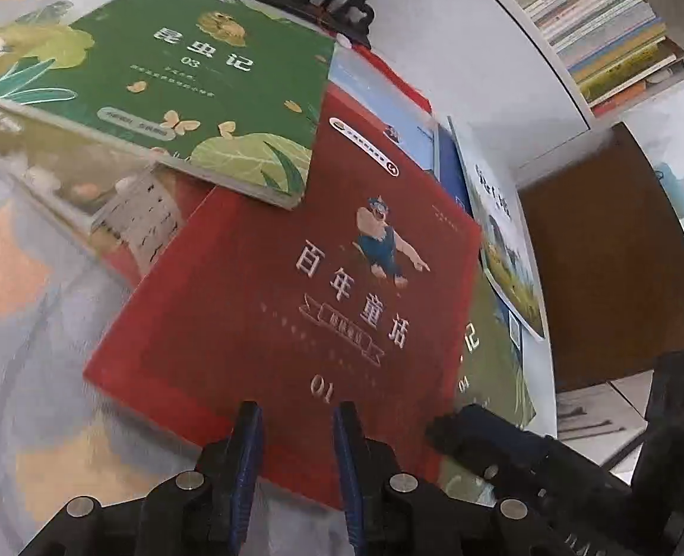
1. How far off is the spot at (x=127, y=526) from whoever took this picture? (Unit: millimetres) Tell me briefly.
I'd say 55 mm.
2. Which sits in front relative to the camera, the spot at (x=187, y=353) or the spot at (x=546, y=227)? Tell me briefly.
That would be the spot at (x=187, y=353).
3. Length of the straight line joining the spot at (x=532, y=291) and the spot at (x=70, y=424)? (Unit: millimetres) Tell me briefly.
Somewhere around 432 mm.
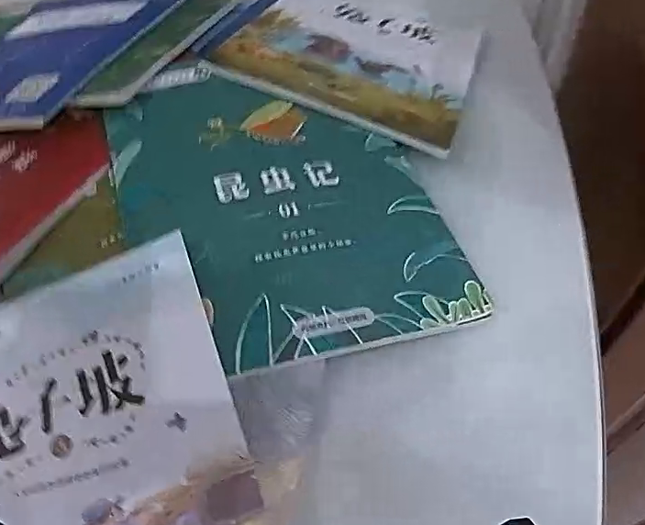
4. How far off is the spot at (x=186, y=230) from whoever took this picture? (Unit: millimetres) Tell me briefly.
I'd say 277 mm.
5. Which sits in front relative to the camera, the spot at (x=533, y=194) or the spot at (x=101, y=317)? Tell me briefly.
That would be the spot at (x=101, y=317).
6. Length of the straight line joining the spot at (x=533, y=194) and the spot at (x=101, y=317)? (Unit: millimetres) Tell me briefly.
Somewhere around 261 mm.
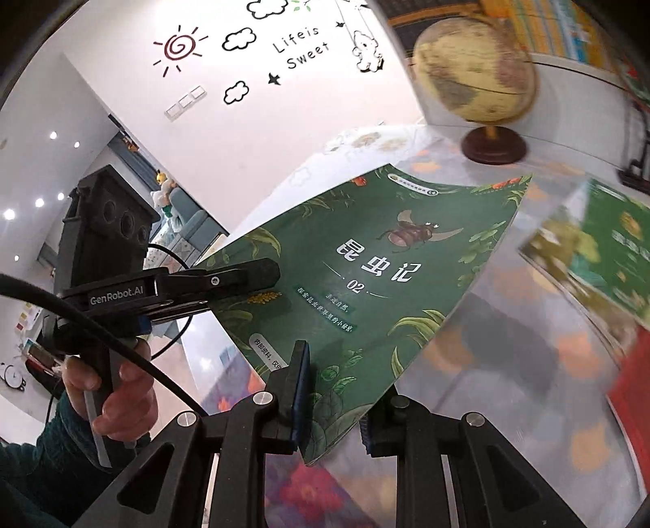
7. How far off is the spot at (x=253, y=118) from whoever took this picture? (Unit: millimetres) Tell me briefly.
I'd say 1176 mm.
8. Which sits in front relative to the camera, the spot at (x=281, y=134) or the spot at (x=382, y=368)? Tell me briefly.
That would be the spot at (x=382, y=368).
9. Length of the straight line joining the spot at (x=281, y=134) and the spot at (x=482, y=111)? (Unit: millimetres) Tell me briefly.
Somewhere around 1357 mm.
